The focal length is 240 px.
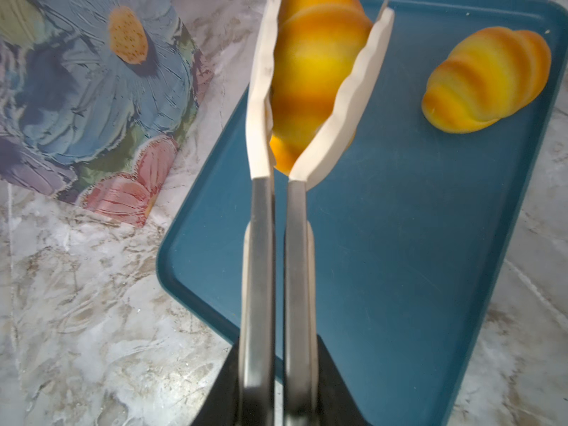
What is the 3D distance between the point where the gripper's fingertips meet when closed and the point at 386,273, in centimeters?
13.4

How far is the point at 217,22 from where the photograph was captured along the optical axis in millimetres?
342

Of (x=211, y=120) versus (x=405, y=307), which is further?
(x=211, y=120)

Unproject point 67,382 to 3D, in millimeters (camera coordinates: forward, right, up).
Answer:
(244, -226, -165)

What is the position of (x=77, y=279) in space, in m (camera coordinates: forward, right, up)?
(0.277, -0.244, -0.074)

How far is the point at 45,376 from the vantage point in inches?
9.95

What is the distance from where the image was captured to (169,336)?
232 mm

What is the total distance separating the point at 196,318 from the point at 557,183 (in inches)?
12.71

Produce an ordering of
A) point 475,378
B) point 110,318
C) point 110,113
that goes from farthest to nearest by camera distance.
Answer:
point 110,318 > point 110,113 > point 475,378

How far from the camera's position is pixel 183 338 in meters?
0.228

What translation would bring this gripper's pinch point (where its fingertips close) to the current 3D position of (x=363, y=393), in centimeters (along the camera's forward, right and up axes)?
(8.6, 6.2, -7.6)

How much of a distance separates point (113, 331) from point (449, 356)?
308 mm

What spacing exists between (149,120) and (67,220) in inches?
7.53

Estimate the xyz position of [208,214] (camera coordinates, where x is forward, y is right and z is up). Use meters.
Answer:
(0.253, -0.081, -0.001)

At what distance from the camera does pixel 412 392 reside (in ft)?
0.571

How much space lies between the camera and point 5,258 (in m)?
0.316

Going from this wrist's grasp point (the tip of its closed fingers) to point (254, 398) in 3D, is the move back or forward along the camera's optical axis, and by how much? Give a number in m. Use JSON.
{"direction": "back", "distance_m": 0.034}

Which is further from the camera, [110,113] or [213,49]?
[213,49]

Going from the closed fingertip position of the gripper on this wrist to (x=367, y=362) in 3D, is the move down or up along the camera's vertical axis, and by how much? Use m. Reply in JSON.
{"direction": "down", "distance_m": 0.057}

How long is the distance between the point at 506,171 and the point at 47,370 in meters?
0.481

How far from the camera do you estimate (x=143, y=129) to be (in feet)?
0.772

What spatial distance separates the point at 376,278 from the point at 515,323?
95 millimetres

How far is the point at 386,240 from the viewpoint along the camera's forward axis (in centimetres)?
20.3

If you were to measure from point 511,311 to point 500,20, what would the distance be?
0.253m

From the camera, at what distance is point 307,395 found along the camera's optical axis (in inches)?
2.44

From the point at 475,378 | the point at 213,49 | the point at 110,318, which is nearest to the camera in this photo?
the point at 475,378

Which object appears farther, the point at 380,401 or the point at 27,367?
the point at 27,367
